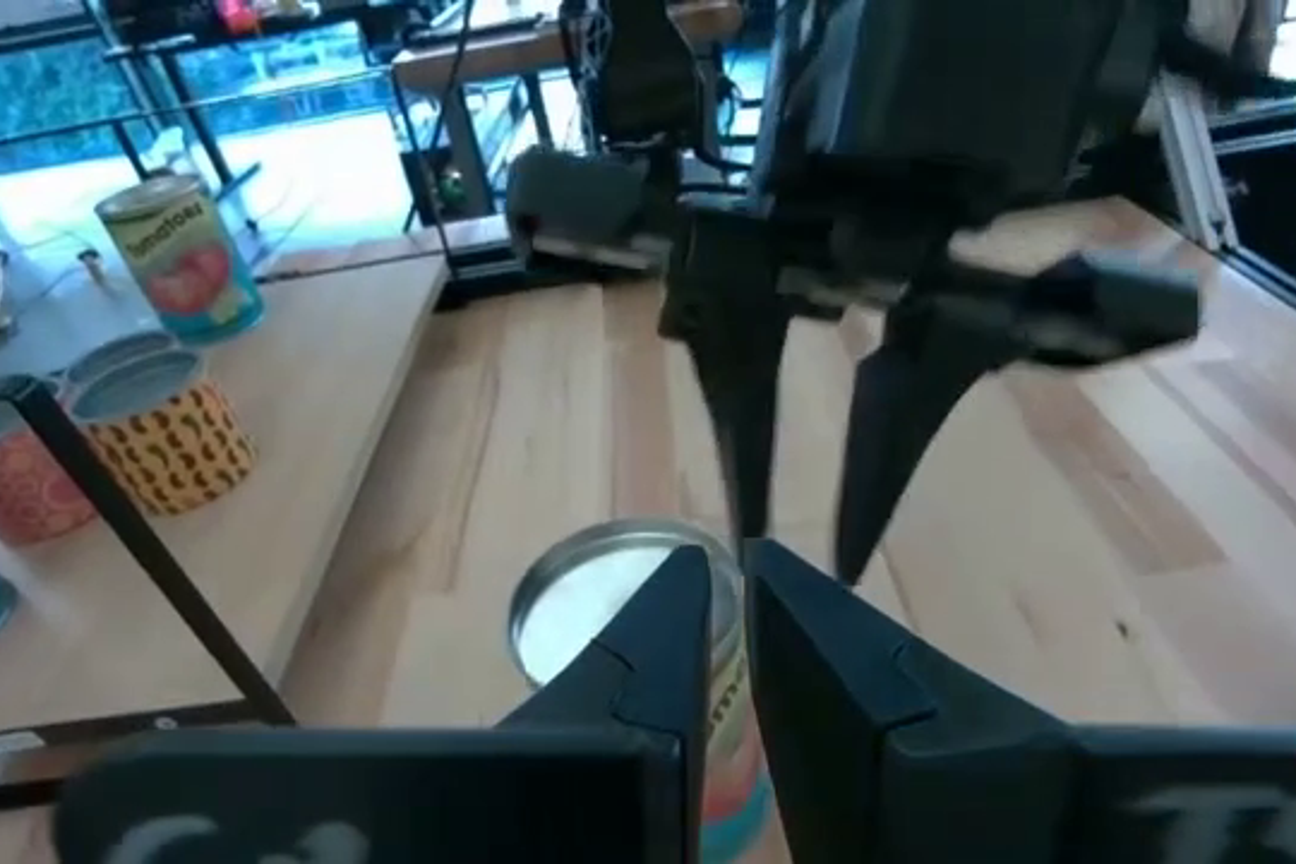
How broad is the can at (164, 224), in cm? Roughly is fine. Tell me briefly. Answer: About 7 cm, judging by the image.
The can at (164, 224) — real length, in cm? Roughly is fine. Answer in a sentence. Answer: I'd put the can at (164, 224) at 11 cm.
